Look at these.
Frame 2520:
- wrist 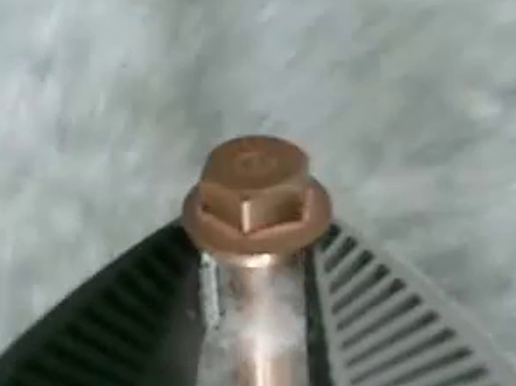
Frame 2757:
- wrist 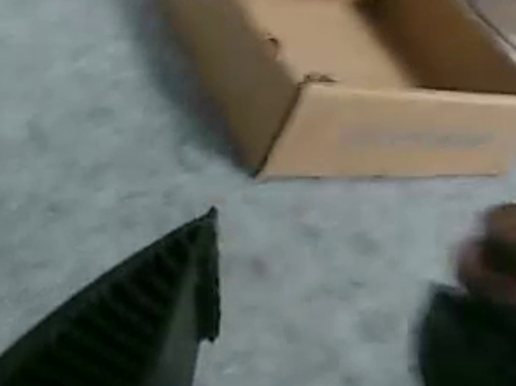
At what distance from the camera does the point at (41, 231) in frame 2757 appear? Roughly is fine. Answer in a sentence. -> Measured from the camera, the point at (41, 231) in frame 2757 is 27 centimeters away.
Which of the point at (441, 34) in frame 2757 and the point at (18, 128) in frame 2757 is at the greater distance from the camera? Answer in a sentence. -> Comparing how far the point at (441, 34) in frame 2757 and the point at (18, 128) in frame 2757 are from the camera, the farther is the point at (441, 34) in frame 2757.
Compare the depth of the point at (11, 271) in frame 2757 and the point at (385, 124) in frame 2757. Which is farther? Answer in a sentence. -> Depth comparison of the point at (11, 271) in frame 2757 and the point at (385, 124) in frame 2757: the farther is the point at (385, 124) in frame 2757.
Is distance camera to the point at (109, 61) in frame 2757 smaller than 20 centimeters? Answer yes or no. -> no
